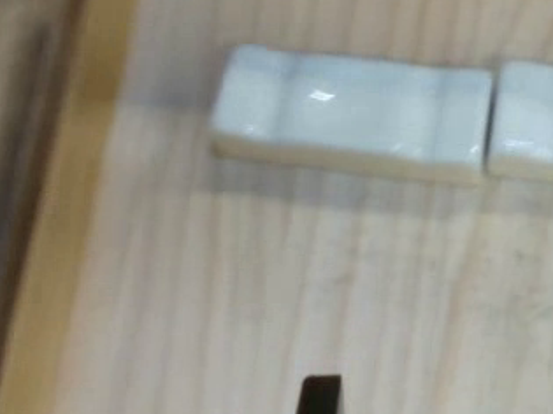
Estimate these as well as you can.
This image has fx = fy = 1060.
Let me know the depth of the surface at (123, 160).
Looks like 43.5cm.
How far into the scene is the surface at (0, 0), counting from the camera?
The camera is 33.5cm from the surface at (0, 0).
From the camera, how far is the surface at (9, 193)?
31.7cm.
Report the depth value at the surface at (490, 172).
It's roughly 39.8cm from the lens.
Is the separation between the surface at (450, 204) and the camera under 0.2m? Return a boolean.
False
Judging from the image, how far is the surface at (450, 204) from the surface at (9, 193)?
Close to 16.7cm.
